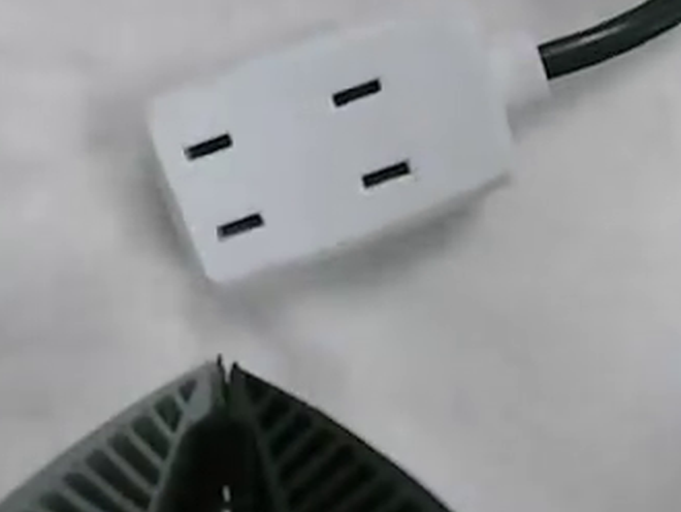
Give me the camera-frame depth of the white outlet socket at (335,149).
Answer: 14.7 cm
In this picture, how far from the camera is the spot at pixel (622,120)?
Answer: 14.9 cm
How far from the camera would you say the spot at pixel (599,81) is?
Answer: 14.7 cm
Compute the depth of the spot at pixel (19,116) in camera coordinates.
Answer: 14.6 cm
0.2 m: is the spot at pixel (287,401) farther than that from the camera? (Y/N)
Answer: N
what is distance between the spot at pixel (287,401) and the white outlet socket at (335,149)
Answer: 4.5 cm
